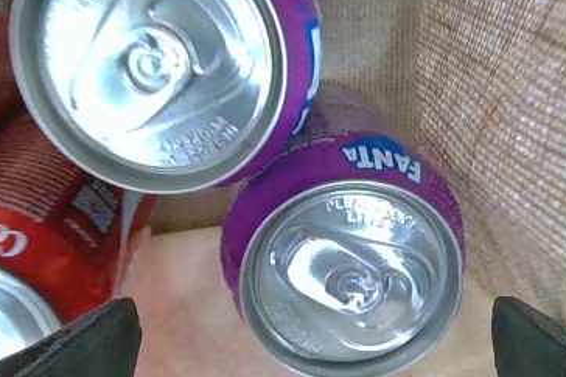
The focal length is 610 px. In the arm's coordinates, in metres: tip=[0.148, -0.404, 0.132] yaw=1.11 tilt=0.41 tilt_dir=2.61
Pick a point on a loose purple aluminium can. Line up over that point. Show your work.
Loose purple aluminium can: at (352, 275)
Where the gripper would land: (312, 304)
Gap right in the picture ≈ 0.009 m
Gap up in the picture ≈ 0.013 m
Picture right, in the arm's axes = (cos(yaw), sin(yaw)) = (cos(1.11), sin(1.11)) = (0.445, 0.896)
Picture up, in the arm's axes = (-sin(yaw), cos(yaw)) = (-0.896, 0.445)
Move = gap right × picture right + gap up × picture up = 0.009 × (0.445, 0.896) + 0.013 × (-0.896, 0.445) = (-0.008, 0.014) m
Goal = tip + move = (0.148, -0.404) + (-0.008, 0.014) = (0.140, -0.390) m
Distance to move = √((-0.008)² + 0.014²) = 0.016 m
Lined up already (within 0.02 m)? 0.016 < 0.02, so yes
